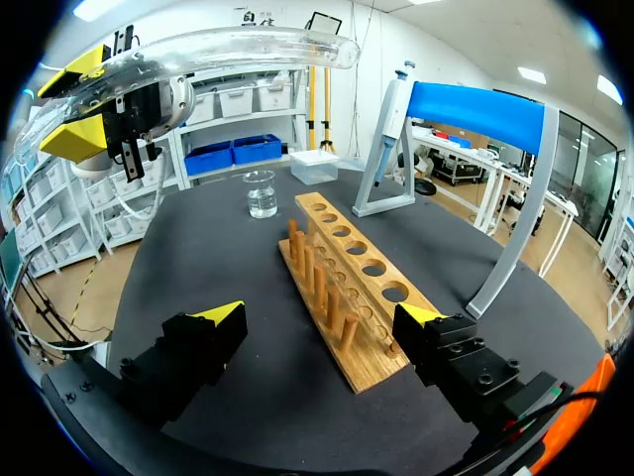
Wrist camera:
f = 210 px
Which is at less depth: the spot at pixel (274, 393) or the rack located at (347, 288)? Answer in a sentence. Measured from the camera, the closer of the spot at pixel (274, 393) and the rack located at (347, 288) is the spot at pixel (274, 393).
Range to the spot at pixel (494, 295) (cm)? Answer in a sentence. From the lens, the spot at pixel (494, 295) is about 17.8 cm away.
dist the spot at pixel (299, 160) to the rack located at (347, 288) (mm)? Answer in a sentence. From the spot at pixel (299, 160) to the rack located at (347, 288) it is 409 mm.
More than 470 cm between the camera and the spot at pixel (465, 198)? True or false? False.
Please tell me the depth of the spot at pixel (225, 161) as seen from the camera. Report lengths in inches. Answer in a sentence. Along the camera's viewing axis, the spot at pixel (225, 161) is 60.0 in out.
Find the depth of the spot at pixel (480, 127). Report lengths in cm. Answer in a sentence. The depth of the spot at pixel (480, 127) is 17.9 cm.
